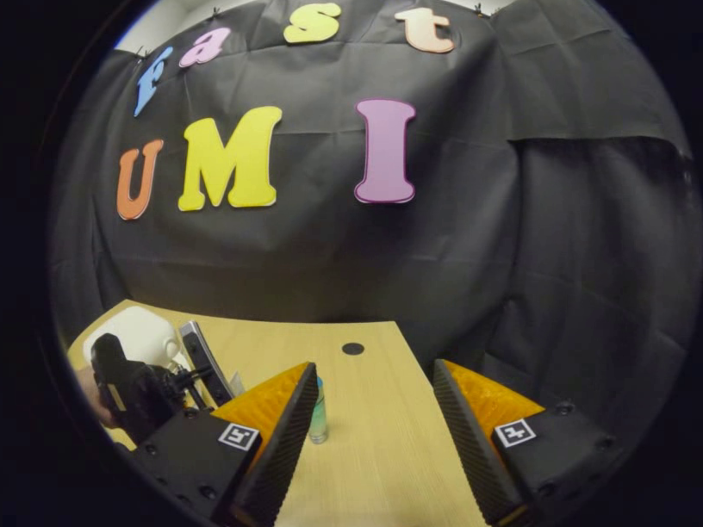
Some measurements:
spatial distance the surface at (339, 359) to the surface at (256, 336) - 240 millimeters
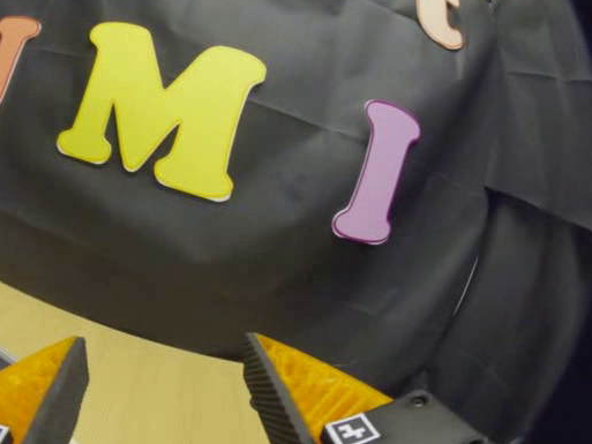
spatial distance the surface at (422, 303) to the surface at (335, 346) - 256 millimeters
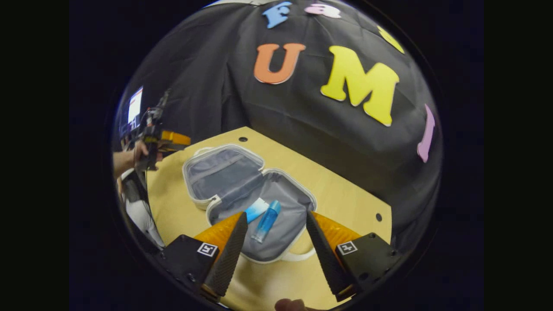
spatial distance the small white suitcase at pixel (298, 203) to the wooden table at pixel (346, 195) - 243 millimeters
